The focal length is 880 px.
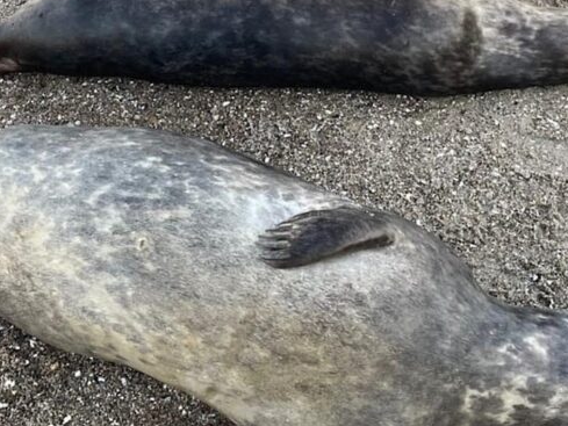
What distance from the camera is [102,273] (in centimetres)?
290

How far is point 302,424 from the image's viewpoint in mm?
2913

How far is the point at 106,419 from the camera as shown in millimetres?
3248

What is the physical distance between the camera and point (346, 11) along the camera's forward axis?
3.78 m

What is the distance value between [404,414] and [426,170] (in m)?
1.23

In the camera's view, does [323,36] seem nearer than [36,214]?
No

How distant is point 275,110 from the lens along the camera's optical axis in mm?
3963

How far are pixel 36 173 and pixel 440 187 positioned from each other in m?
1.64

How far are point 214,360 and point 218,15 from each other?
161 cm

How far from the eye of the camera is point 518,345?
2980mm

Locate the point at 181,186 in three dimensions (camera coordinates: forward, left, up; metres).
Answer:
(3.03, 0.35, 0.09)

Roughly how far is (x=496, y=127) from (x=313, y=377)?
5.31ft

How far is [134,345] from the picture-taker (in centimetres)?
292

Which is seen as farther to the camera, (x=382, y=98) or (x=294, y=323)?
(x=382, y=98)

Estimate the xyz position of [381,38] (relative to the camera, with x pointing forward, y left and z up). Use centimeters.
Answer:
(380, -42, 75)

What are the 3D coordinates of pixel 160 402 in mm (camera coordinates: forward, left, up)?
(3274, 460, -708)

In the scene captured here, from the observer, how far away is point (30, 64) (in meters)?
4.08

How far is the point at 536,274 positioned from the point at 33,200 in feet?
6.36

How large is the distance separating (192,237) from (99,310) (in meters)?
0.40

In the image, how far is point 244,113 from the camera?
397 cm

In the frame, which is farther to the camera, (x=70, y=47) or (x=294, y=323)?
(x=70, y=47)
